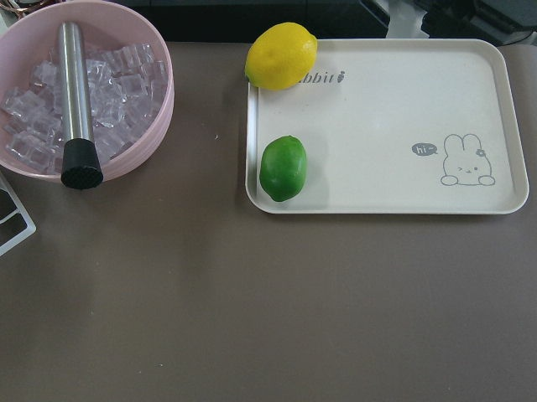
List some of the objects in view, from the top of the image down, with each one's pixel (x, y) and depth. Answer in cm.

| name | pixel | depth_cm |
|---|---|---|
| pink bucket | [105, 25] | 42.2 |
| yellow lemon | [278, 59] | 42.5 |
| clear ice cube | [155, 70] | 40.8 |
| clear ice cube | [98, 71] | 40.9 |
| clear ice cube | [46, 73] | 40.5 |
| clear ice cube | [130, 85] | 41.3 |
| clear ice cube | [157, 93] | 40.4 |
| clear ice cube | [47, 94] | 40.8 |
| clear ice cube | [112, 112] | 40.0 |
| clear ice cube | [41, 121] | 40.5 |
| white rectangular tray | [383, 126] | 45.9 |
| clear ice cube | [14, 126] | 39.8 |
| clear ice cube | [39, 157] | 38.7 |
| green lime | [284, 162] | 39.8 |
| metal muddler | [80, 167] | 31.6 |
| clear ice cube | [54, 167] | 39.1 |
| white rectangular tray | [16, 224] | 43.1 |

